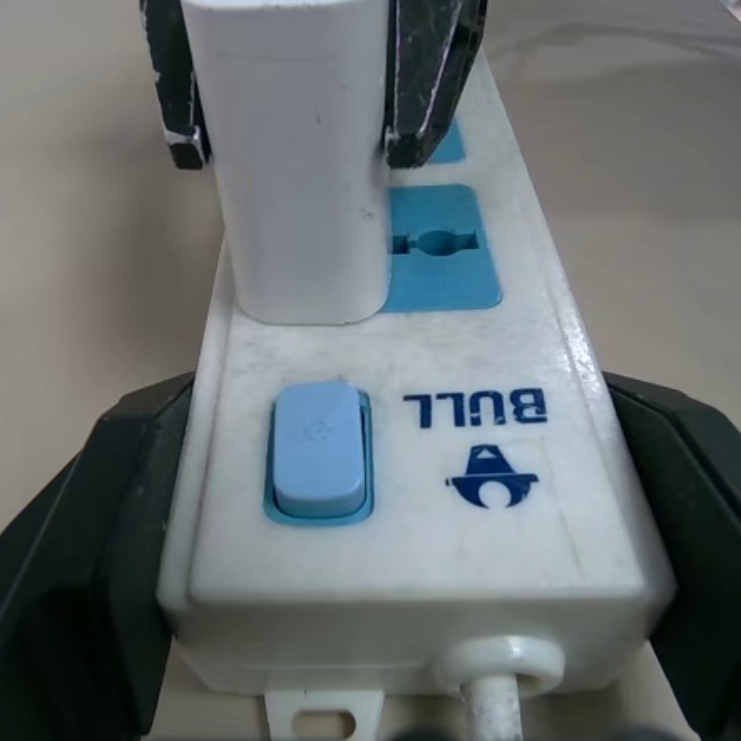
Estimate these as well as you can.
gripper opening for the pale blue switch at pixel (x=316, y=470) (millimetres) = 11
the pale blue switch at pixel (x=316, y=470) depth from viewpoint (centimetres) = 8
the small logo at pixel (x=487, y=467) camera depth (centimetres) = 8
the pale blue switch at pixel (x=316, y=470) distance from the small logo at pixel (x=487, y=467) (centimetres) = 2
